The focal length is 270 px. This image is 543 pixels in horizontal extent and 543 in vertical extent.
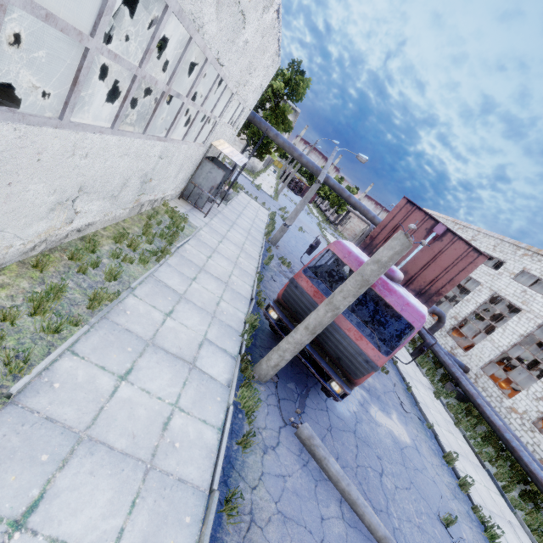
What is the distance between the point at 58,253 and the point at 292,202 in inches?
1650

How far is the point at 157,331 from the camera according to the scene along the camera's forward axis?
5875mm

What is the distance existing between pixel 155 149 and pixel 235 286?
4.87 m

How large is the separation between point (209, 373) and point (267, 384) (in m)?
1.68

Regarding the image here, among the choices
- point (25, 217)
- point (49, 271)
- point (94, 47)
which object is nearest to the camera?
point (94, 47)

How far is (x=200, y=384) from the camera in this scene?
5520mm

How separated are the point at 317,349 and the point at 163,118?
616 inches

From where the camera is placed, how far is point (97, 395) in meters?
4.16

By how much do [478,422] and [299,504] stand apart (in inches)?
593

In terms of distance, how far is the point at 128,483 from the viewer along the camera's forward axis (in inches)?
141

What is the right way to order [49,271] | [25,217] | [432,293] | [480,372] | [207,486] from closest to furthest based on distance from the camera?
[207,486] → [25,217] → [49,271] → [432,293] → [480,372]

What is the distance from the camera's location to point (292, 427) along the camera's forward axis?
20.4ft

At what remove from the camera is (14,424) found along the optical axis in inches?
131

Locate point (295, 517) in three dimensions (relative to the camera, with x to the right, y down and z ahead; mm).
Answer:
(415, 4220, 4664)

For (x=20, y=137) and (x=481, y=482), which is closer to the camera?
(x=20, y=137)

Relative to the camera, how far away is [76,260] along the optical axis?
5.82 metres

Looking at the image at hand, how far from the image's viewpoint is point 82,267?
572cm

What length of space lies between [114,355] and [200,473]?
95.8 inches

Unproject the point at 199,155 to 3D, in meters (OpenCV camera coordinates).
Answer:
(-3.07, -4.97, 11.64)

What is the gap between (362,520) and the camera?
17.4 ft

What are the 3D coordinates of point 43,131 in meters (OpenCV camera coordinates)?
(-3.14, -1.94, 3.74)

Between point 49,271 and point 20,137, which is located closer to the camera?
point 20,137

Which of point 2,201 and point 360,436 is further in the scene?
point 360,436
